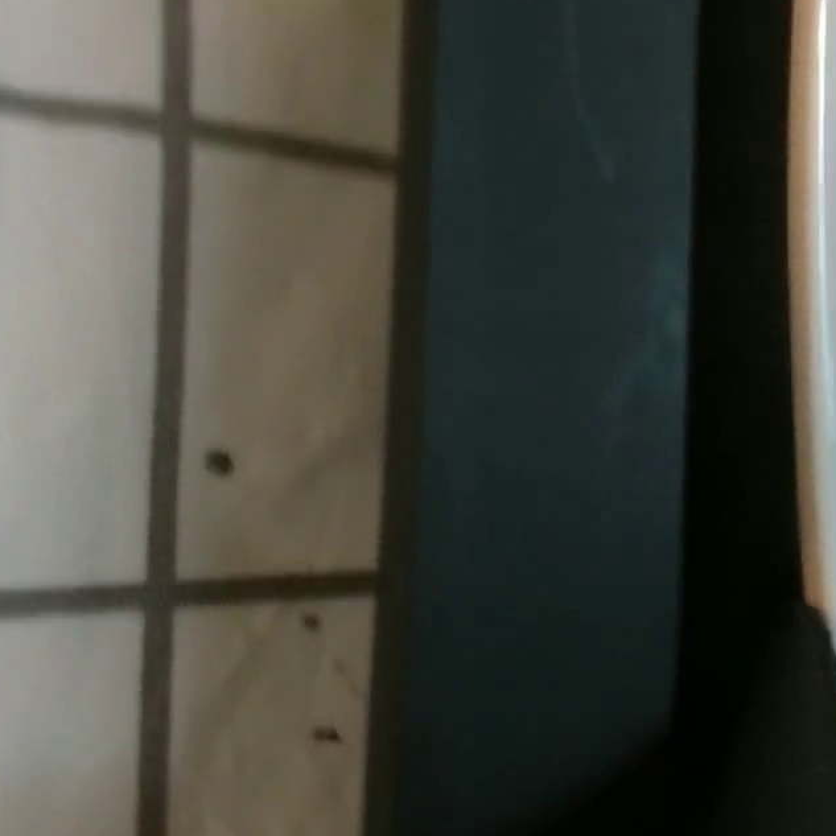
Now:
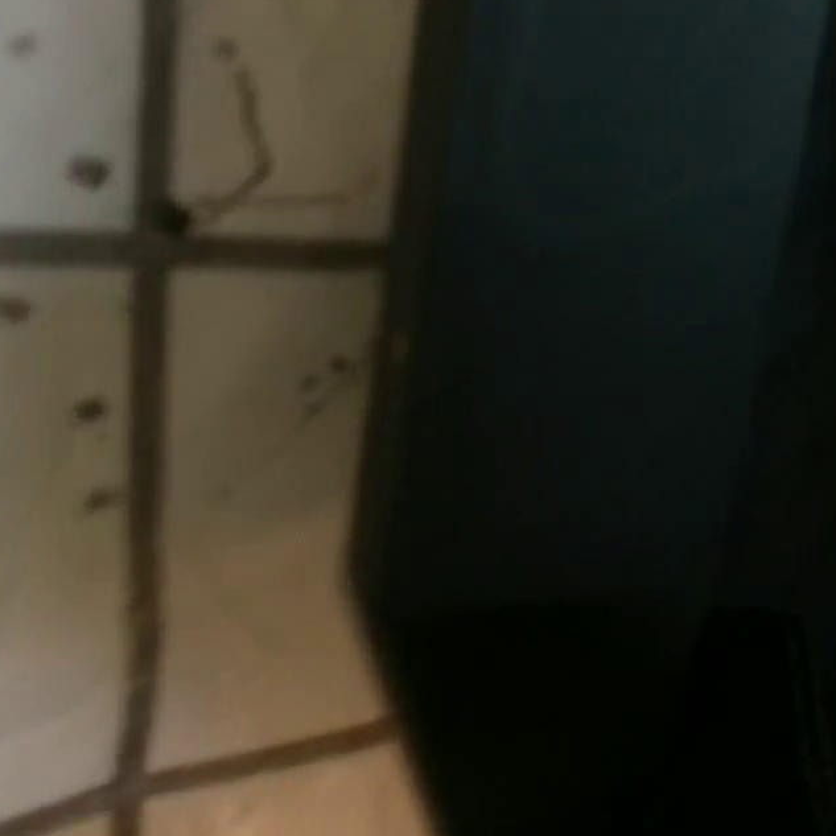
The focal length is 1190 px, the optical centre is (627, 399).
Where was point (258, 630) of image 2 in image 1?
out of view
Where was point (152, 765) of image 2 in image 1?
out of view
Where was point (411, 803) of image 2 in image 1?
out of view
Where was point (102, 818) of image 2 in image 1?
out of view
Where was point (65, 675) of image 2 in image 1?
out of view
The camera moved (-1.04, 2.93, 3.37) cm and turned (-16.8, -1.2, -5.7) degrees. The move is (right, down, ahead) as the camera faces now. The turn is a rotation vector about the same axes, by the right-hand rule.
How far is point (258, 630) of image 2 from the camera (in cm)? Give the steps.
Match in image 1: out of view, so can't triangulate
Depth ≈ 8.8 cm
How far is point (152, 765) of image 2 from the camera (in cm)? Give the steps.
Match in image 1: out of view, so can't triangulate
Depth ≈ 8.6 cm
